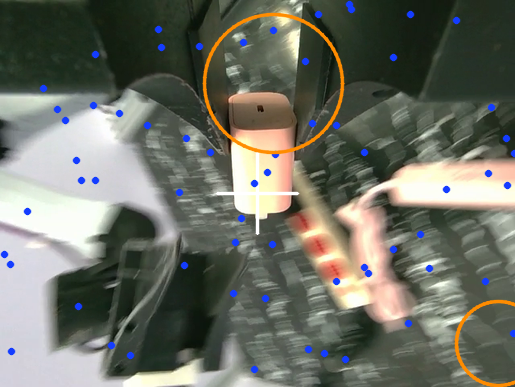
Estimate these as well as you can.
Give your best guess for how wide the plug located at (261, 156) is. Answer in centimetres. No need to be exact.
3 cm
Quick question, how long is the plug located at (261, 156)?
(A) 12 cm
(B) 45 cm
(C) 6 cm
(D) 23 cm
(C) 6 cm
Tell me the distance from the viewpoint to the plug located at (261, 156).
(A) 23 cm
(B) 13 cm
(B) 13 cm
